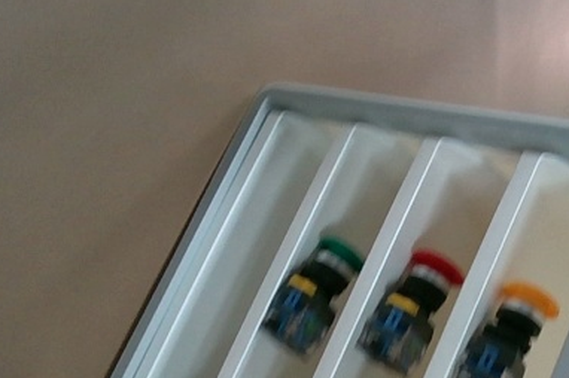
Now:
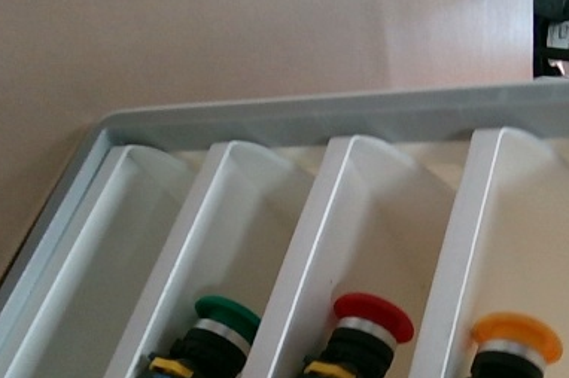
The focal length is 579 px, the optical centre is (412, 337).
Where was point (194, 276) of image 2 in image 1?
[323, 218]
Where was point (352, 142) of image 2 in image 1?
[439, 142]
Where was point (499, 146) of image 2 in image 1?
[538, 166]
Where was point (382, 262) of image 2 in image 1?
[452, 223]
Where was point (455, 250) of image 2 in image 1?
[494, 238]
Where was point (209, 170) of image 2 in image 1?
[338, 144]
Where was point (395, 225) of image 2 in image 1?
[465, 197]
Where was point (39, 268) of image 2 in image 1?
[220, 199]
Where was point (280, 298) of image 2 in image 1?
[378, 250]
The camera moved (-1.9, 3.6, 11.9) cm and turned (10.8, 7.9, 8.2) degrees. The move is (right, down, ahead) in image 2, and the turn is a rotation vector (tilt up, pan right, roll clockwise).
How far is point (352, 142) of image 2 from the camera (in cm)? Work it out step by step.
In image 1: (439, 142)
Lens distortion: small
Without the rotation = (439, 142) rotated by (-10.8, -7.9, -8.2) degrees = (340, 260)
Parallax in y = 260 - 142 = 118 px
Pixels from centre = 260 - 337 = -77 px
Depth = (focal length · move down - pixels from centre · move ahead) / parallax = (579 · 3.6 - (-77) · 11.9) / 118 = (2084.4 - (-916.3)) / 118 = 3000.7 / 118 = 25.4 cm
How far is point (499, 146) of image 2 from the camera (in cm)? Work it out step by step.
In image 1: (538, 166)
Lens distortion: small
Without the rotation = (538, 166) rotated by (-10.8, -7.9, -8.2) degrees = (437, 272)
Parallax in y = 272 - 146 = 126 px
Pixels from centre = 272 - 337 = -65 px
Depth = (focal length · move down - pixels from centre · move ahead) / parallax = (579 · 3.6 - (-65) · 11.9) / 126 = (2084.4 - (-773.5)) / 126 = 2857.9 / 126 = 22.7 cm
